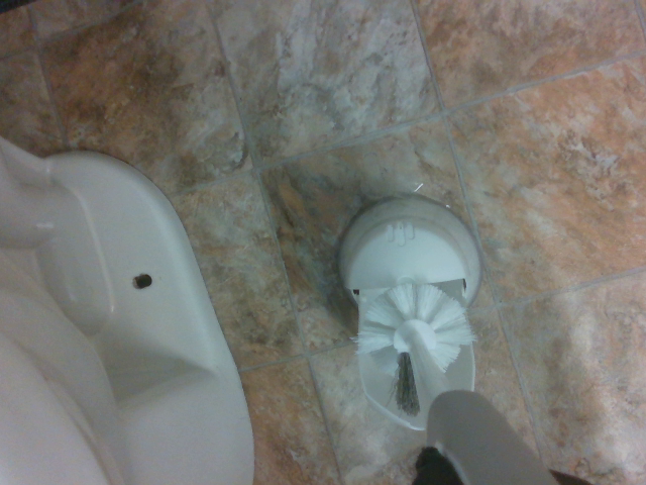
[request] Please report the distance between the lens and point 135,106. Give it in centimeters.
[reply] 65.9 cm
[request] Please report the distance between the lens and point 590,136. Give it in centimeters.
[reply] 59.3 cm
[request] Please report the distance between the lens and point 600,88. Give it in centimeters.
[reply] 59.2 cm
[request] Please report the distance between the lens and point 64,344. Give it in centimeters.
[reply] 44.5 cm
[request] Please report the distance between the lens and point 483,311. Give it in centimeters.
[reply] 61.3 cm
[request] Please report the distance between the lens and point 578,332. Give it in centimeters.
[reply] 59.8 cm
